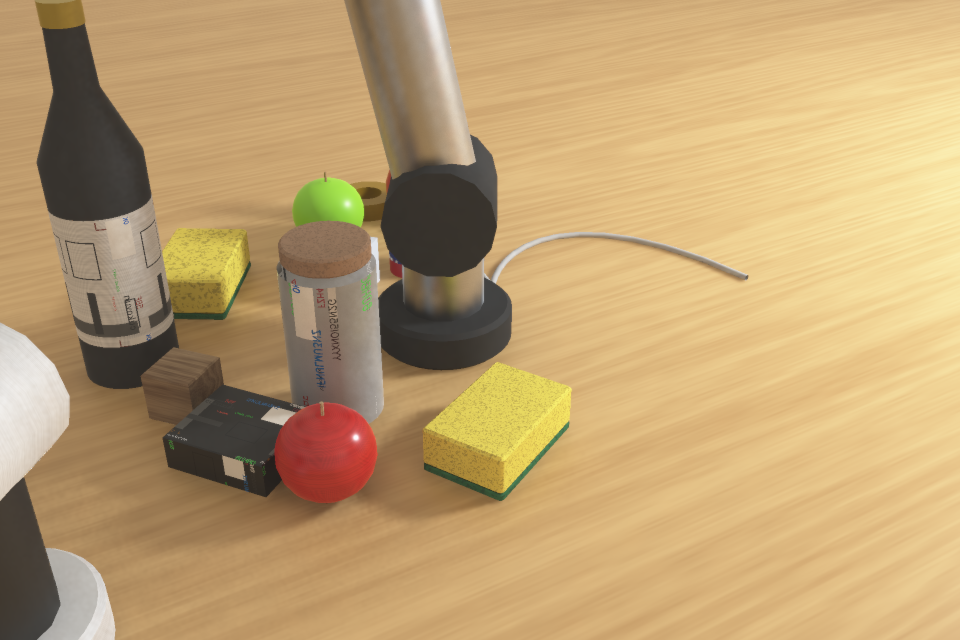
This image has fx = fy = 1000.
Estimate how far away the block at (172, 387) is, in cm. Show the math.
True size ~ 6.3 cm
Edges: (147, 409), (210, 355)
Apparent size = sqrt((210 - 147)**2 + (409 - 355)**2) = 83 px
Distance = focal length * true size / apparent size = 1000 * 6.3 / 83 = 75.9 cm
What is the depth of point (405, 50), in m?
0.721
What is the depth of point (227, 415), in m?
0.735
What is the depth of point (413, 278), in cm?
82.7
